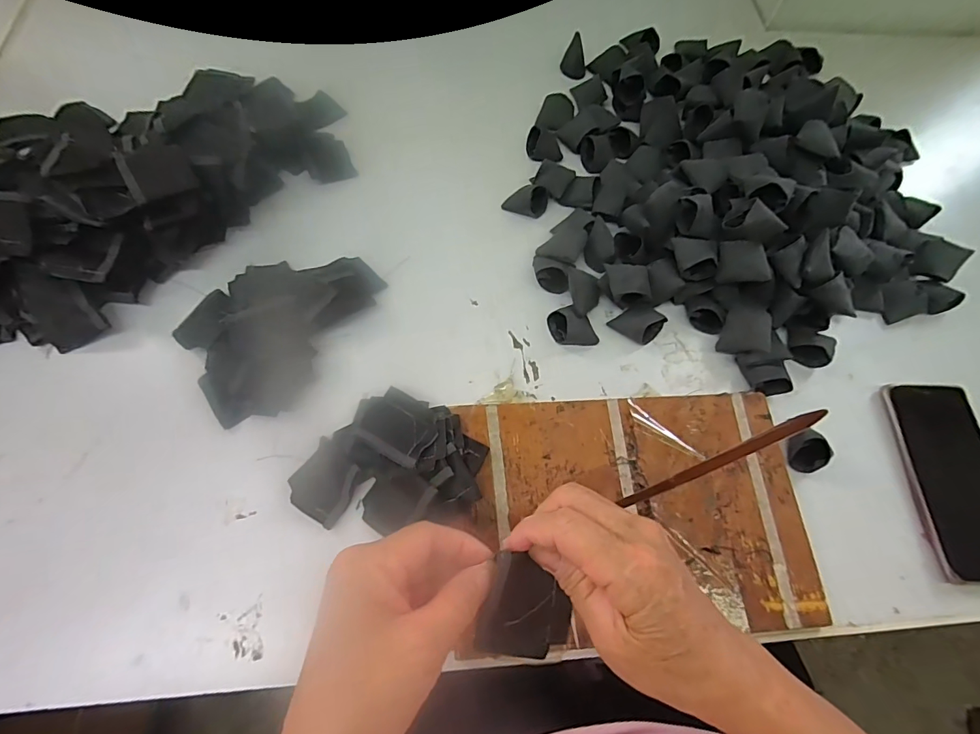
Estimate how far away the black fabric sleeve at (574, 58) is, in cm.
55.2
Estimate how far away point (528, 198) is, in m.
0.450
